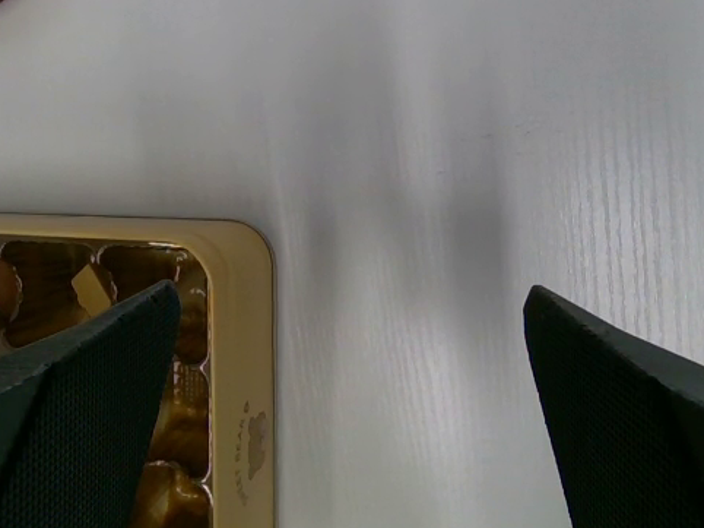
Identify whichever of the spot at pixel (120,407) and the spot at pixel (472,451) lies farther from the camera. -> The spot at pixel (472,451)
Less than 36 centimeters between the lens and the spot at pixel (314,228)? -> Yes
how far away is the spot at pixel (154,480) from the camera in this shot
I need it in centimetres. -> About 25.8 centimeters
